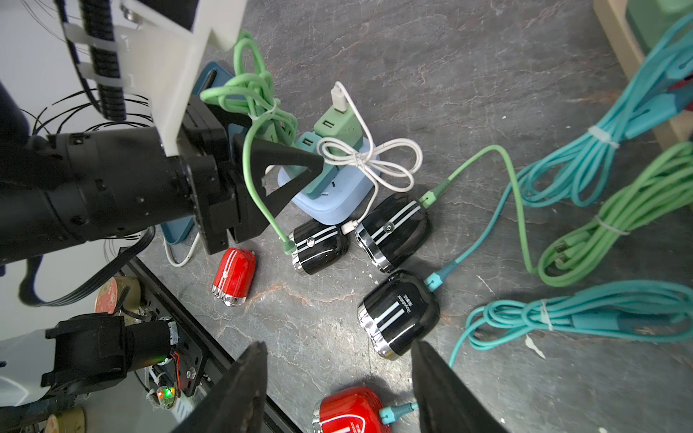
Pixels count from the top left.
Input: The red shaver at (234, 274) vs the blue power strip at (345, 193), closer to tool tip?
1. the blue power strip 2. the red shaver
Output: 1.
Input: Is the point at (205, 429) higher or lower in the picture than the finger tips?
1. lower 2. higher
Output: 1.
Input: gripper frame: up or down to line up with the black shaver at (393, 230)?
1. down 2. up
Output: 1.
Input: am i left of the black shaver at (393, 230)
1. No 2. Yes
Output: 2.
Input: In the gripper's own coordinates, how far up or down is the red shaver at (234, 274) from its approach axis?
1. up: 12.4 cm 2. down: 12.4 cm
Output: 2.
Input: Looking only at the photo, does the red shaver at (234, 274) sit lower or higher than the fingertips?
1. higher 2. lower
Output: 1.
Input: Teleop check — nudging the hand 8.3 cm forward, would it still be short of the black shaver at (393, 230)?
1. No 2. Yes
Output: 2.
